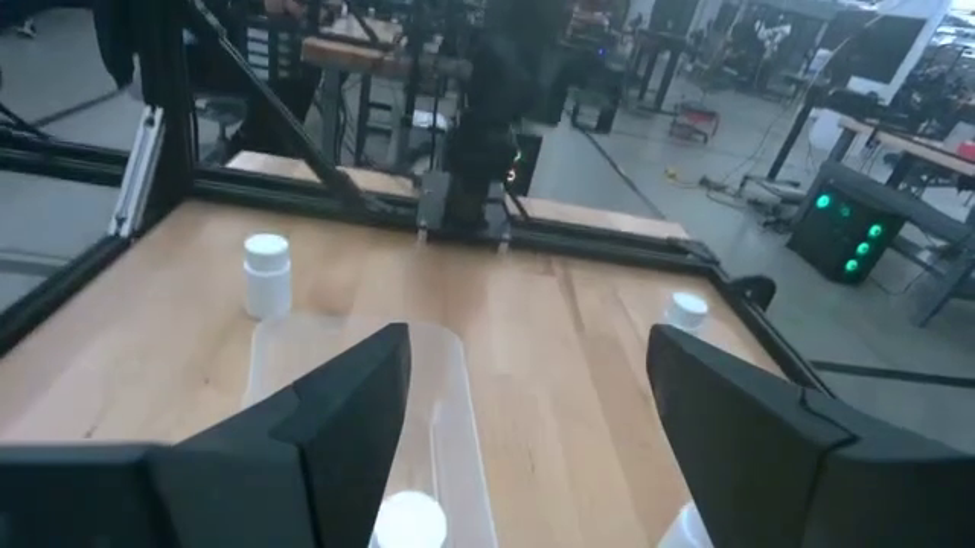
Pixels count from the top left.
Need depth of the basket at (x=450, y=387) from the camera.
41.9 cm
Tell me the sideways offset of the basket at (x=450, y=387) relative to the end effector.
left: 4.3 cm
